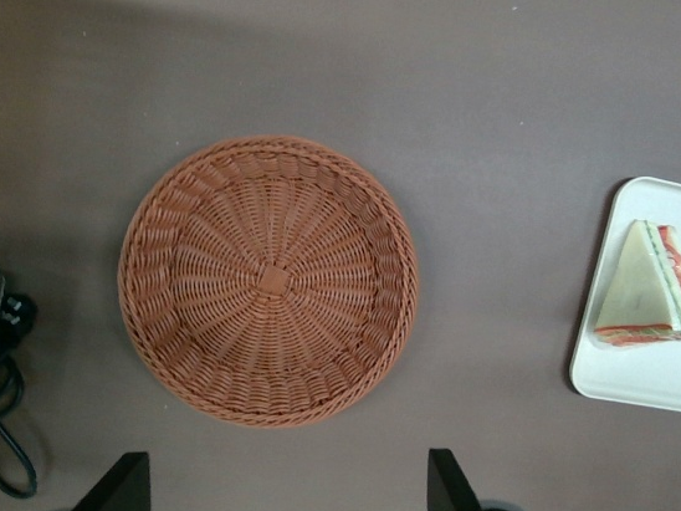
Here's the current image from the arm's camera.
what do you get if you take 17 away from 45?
taking 17 away from 45 leaves 28.
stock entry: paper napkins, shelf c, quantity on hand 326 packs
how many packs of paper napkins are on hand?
there are 326 packs on hand.
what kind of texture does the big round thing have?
a woven wicker texture
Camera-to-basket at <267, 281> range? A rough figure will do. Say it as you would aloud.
Fifty-two centimetres
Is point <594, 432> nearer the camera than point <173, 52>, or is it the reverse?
Point <173, 52>
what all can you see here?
there's a round wicker basket, a sandwich on a white tray, a black cable and two dark gripper fingers on a grey surface.
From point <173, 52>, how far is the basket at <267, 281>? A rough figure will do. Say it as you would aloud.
Twenty-five centimetres
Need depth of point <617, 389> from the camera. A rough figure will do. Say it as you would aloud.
Fifty-seven centimetres
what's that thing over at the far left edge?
it's a black cable with a dark piece at its upper end.
